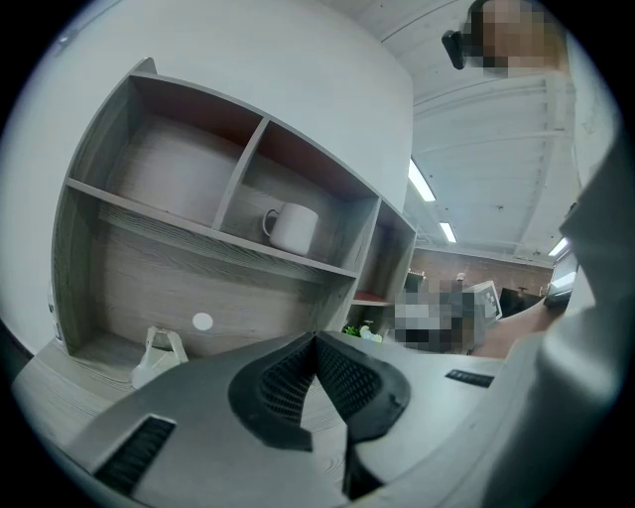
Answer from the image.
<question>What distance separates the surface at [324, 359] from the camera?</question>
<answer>approx. 86 millimeters</answer>
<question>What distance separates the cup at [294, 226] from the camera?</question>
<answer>approx. 289 millimeters</answer>
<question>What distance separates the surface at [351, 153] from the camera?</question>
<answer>approx. 467 millimeters</answer>
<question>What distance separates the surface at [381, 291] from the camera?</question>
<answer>approx. 566 millimeters</answer>
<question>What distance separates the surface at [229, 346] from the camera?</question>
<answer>approx. 337 millimeters</answer>
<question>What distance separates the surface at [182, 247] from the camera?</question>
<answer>approx. 254 millimeters</answer>
